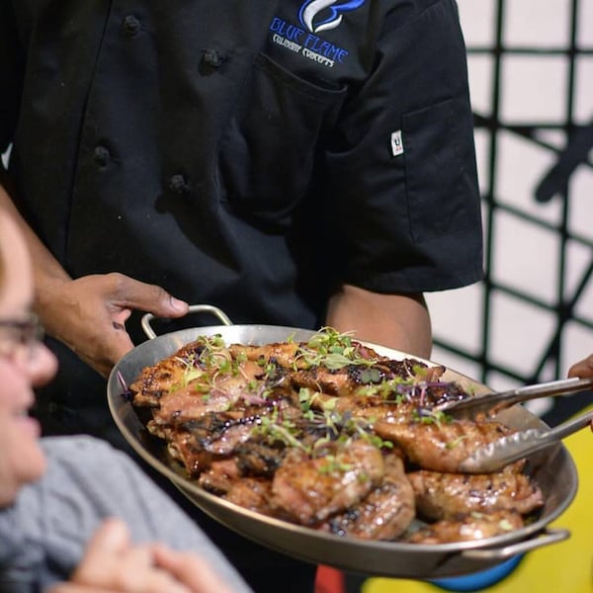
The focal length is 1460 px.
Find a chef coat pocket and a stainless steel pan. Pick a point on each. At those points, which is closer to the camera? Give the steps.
Chef coat pocket: at (273, 141), depth ≈ 144.1 cm
Stainless steel pan: at (337, 547), depth ≈ 103.0 cm
Depths: 103.0 < 144.1
Closer: stainless steel pan
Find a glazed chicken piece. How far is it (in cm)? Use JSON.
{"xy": [440, 440], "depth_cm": 118.7}
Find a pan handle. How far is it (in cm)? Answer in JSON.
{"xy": [518, 547], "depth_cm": 104.3}
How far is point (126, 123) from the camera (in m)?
1.422
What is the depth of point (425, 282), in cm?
151.8
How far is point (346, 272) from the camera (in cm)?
155.9
